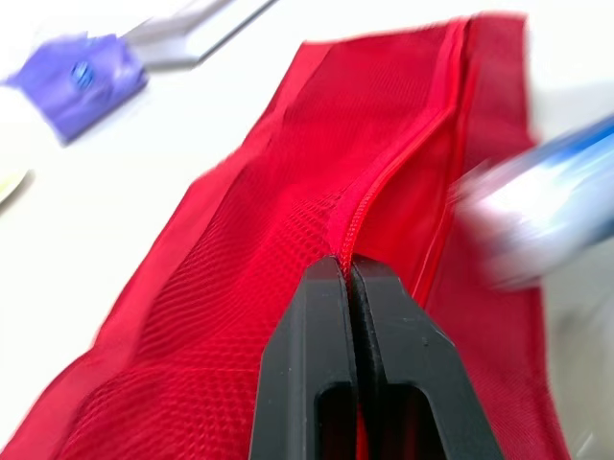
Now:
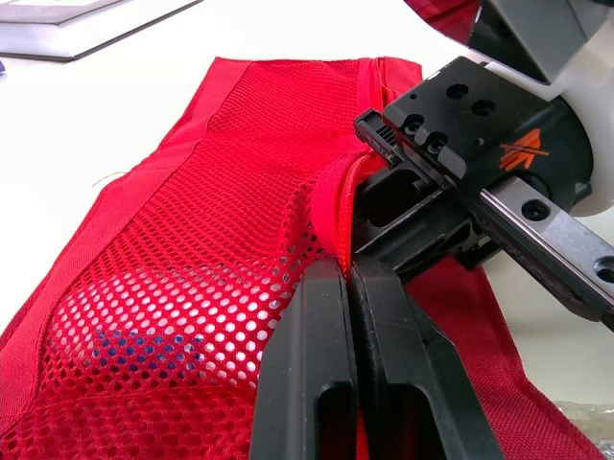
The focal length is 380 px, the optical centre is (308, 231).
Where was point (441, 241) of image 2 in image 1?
moved
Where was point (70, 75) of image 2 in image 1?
[201, 74]
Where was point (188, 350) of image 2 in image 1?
hidden
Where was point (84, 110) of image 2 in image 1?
[222, 101]
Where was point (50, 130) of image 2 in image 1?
[200, 123]
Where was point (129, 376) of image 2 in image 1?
hidden
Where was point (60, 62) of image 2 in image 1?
[190, 65]
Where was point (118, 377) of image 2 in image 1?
hidden
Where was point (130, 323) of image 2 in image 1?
hidden
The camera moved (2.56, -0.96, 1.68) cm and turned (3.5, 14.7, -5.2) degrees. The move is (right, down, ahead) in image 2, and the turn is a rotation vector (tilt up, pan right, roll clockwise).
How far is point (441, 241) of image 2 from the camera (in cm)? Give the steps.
Match in image 1: it moved, so can't triangulate
Depth: about 11.1 cm
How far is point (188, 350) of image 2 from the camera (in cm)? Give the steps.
Match in image 1: hidden, so can't triangulate
Depth: about 11.0 cm
